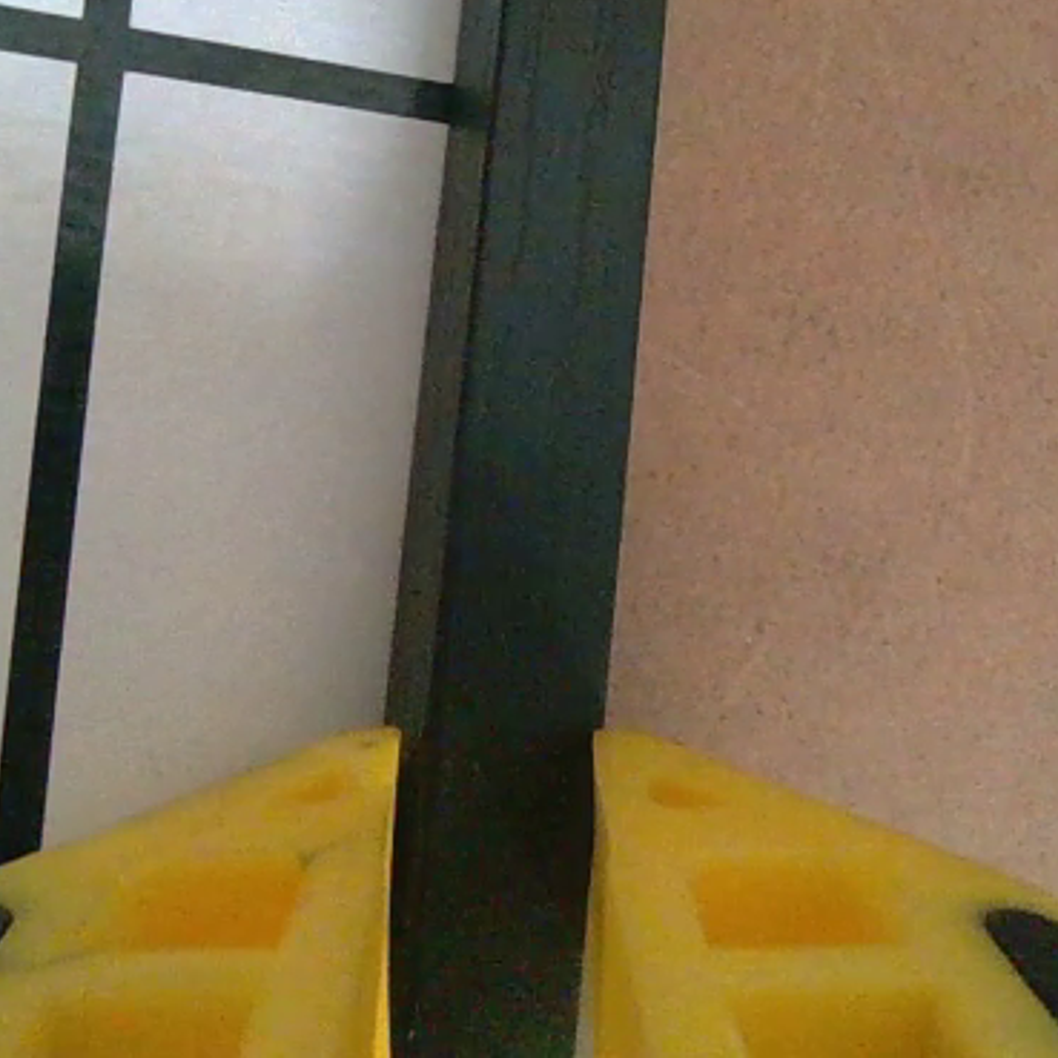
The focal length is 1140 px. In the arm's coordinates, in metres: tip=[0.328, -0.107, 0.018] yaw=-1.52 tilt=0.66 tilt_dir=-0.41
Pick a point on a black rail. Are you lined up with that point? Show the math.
Black rail: pixel (551, 256)
Going straight down, the gripper lands at: (490, 789)
Gap right in the image: about 0.003 m
Gap up in the image: about 0.044 m
Image right, in the arm's axes = (cos(yaw), sin(yaw)) = (cos(-1.52), sin(-1.52)) = (0.051, -0.999)
Image up, in the arm's axes = (-sin(yaw), cos(yaw)) = (0.999, 0.051)
Move = gap right * image right + gap up * image up = 0.003 * (0.051, -0.999) + 0.044 * (0.999, 0.051) = (0.044, -0.001) m
Target = tip + move = (0.328, -0.107) + (0.044, -0.001) = (0.372, -0.108) m
Length of the move = sqrt(0.044^2 + (-0.001)^2) = 0.044 m
Lined up (within 0.02 m)? 0.044 >= 0.02, so no
